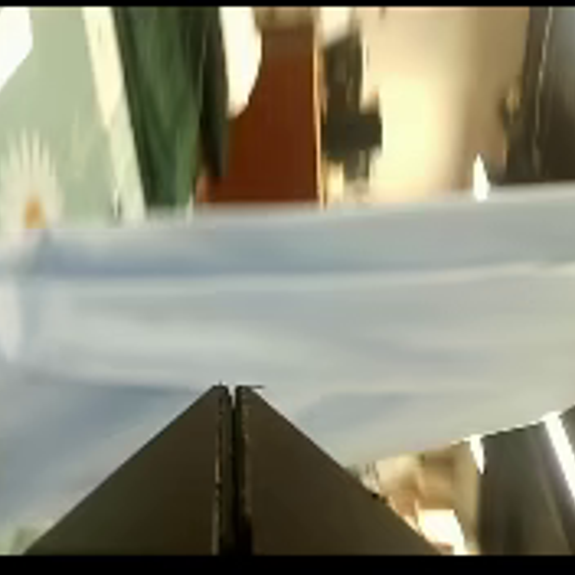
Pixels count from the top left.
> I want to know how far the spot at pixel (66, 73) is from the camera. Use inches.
approximately 23.3 inches
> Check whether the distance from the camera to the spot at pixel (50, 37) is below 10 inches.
no
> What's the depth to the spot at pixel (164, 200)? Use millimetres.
approximately 879 millimetres
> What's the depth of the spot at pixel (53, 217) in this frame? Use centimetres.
approximately 56.9 centimetres
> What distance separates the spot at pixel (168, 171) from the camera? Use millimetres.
approximately 883 millimetres
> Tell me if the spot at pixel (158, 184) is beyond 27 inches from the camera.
yes
